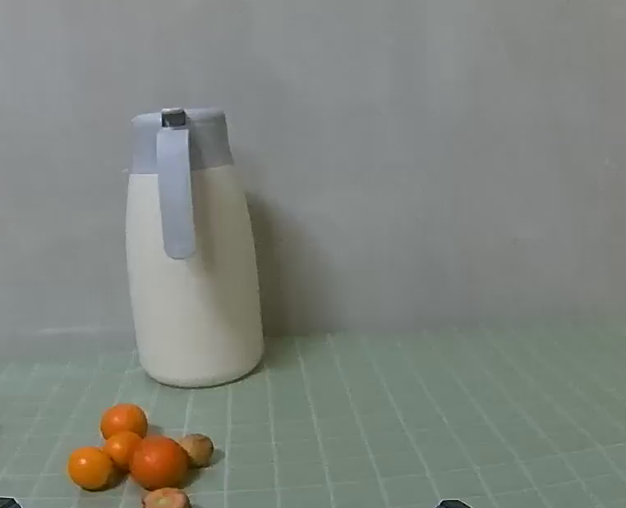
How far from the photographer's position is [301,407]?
1.726ft

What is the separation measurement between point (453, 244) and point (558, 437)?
1.007 ft

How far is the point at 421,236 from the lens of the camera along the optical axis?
2.335ft

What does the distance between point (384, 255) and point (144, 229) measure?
0.953 feet

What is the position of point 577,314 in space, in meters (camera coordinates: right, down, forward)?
(0.347, 0.068, 0.750)

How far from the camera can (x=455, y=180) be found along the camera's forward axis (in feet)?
2.305

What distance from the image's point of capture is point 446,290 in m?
0.726

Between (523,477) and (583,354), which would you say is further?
(583,354)

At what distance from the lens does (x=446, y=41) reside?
2.201 feet

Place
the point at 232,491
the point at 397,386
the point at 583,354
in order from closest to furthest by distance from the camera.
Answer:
the point at 232,491 → the point at 397,386 → the point at 583,354

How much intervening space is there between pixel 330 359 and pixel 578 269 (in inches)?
14.00

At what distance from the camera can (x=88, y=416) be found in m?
0.512

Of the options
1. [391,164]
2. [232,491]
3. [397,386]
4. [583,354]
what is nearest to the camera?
[232,491]

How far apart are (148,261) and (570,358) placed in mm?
440

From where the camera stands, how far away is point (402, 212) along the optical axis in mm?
704

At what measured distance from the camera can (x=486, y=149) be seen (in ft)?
2.294

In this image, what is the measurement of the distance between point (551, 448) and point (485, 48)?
0.455 metres

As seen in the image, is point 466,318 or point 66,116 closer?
point 66,116

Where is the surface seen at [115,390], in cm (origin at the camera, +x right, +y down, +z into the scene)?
(-19.1, 13.0, 56.5)

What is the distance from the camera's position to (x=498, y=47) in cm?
67.7

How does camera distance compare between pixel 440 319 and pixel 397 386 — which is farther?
pixel 440 319

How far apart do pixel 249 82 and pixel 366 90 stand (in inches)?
5.09

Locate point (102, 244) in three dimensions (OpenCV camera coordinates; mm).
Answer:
(-240, -15, 678)
